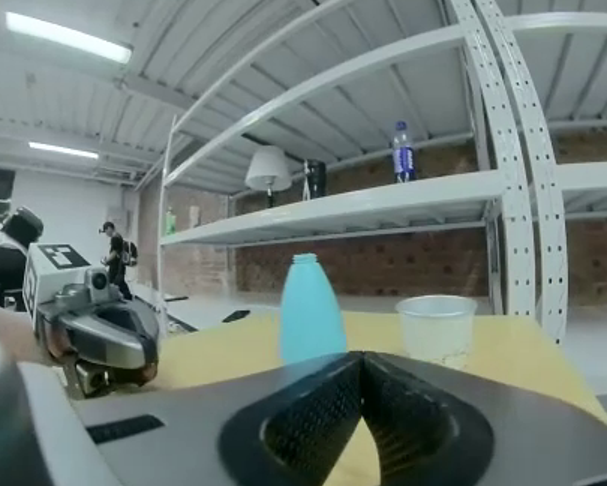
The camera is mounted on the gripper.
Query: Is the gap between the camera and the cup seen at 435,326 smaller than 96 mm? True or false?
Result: false
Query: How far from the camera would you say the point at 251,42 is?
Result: 179.1 cm
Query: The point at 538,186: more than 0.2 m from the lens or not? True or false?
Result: true
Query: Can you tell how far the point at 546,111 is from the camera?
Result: 49.6 cm
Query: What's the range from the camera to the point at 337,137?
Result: 101.9 cm
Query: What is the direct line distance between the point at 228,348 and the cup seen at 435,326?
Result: 31.7 cm
